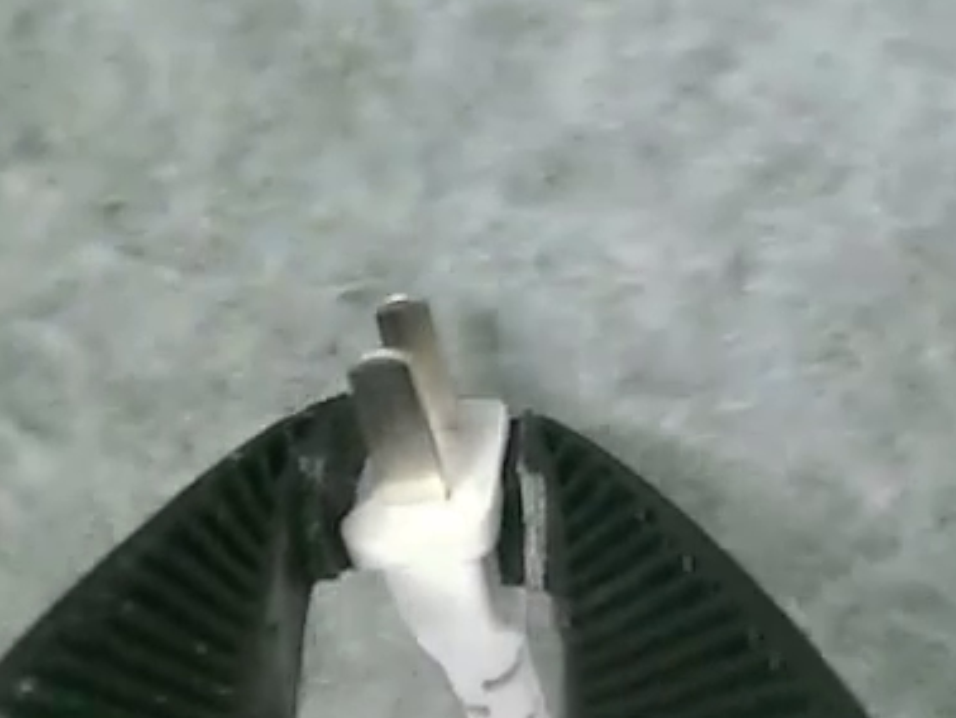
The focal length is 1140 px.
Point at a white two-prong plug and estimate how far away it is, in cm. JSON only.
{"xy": [436, 552], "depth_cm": 11.4}
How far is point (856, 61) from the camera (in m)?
0.113
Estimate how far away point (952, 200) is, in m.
0.116
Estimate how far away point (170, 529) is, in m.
0.103
